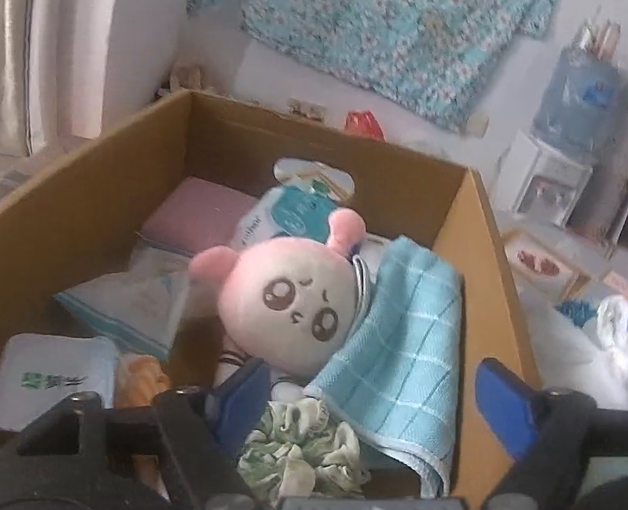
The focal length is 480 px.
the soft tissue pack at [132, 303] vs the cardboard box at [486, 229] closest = soft tissue pack
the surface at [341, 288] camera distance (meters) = 0.285
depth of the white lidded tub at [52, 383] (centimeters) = 20.0
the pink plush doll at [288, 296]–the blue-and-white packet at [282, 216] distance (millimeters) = 125
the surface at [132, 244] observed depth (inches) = 14.4
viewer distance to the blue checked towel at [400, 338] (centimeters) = 29.4
